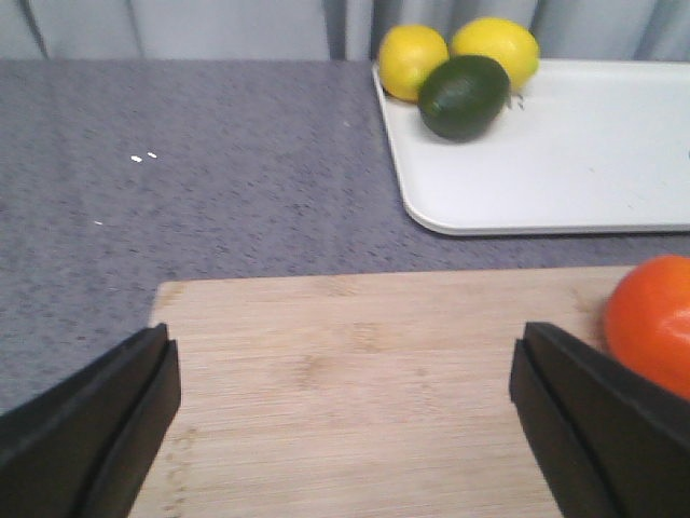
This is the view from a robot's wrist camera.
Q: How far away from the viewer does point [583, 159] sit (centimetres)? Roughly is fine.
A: 44 cm
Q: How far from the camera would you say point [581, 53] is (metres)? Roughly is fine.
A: 0.62 m
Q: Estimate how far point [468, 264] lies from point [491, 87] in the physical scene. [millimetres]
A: 154 mm
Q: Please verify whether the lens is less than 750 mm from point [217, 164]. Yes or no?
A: yes
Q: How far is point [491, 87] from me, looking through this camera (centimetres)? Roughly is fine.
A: 41 cm
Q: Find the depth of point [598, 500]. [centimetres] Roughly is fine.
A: 8 cm
